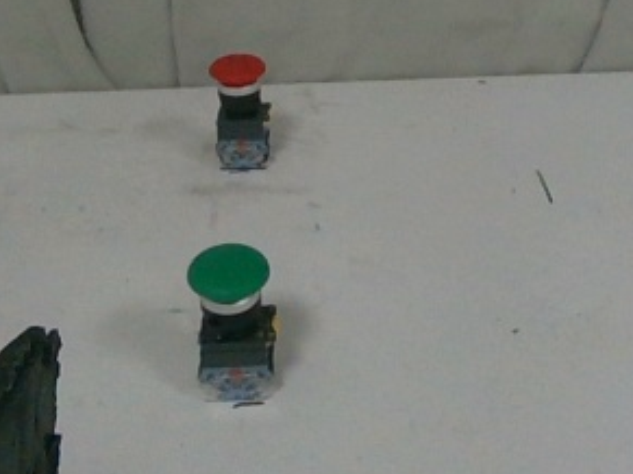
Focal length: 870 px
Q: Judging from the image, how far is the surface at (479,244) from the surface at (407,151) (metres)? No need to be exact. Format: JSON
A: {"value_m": 0.11}
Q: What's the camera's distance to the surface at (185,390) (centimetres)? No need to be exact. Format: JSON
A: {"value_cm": 45}
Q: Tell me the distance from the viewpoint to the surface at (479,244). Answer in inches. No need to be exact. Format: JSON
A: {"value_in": 21}
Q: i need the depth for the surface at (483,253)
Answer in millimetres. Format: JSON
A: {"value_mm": 530}
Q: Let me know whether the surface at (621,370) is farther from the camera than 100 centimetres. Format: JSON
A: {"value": false}
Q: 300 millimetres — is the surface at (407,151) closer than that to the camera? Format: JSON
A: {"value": false}
